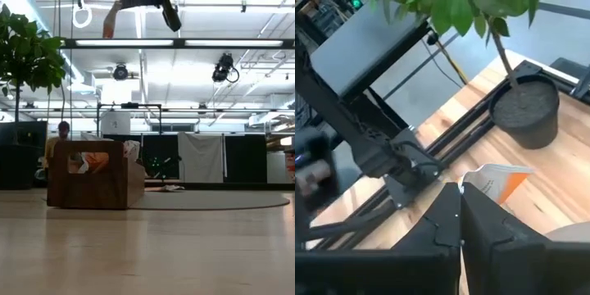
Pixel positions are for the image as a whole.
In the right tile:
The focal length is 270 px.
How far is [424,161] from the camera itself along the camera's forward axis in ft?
1.93

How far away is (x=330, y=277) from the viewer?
3.5cm

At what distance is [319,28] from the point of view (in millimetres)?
3222

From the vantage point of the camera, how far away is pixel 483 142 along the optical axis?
589mm

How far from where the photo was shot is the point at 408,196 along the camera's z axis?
1.911ft

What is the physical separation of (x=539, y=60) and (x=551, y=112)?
65.70 inches

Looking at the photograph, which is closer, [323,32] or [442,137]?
[442,137]

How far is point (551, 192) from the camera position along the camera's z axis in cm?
45.2

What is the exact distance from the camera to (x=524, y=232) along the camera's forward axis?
0.07 metres

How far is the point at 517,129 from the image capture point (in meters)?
0.45

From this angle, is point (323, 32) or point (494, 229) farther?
point (323, 32)

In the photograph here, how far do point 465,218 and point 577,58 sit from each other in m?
1.97

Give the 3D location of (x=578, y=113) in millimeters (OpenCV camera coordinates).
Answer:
(256, -64, 510)

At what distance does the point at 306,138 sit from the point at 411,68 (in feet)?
8.51

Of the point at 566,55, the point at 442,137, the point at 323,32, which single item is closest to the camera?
the point at 442,137

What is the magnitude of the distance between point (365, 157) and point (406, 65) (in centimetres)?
240.3

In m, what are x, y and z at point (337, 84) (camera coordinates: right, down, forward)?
(-0.333, -0.198, 0.826)

